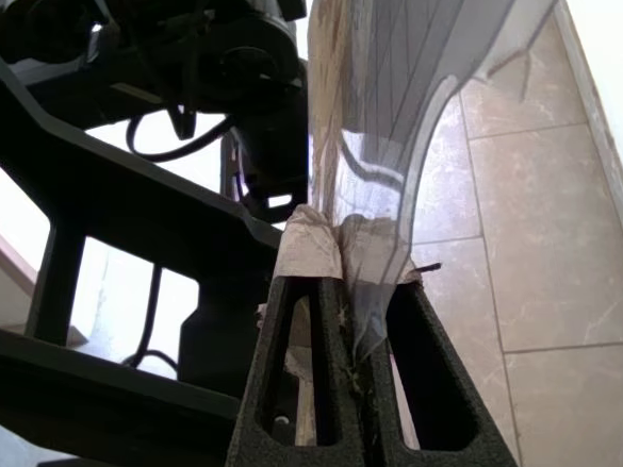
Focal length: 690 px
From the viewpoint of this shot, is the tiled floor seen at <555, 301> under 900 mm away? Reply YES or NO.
NO
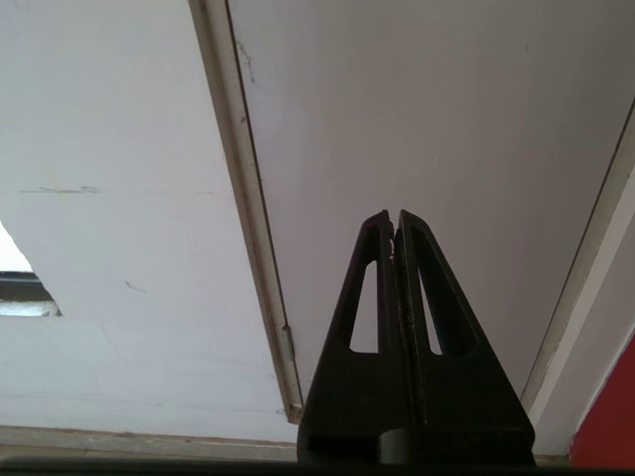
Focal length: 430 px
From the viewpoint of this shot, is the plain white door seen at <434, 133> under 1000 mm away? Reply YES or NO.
YES
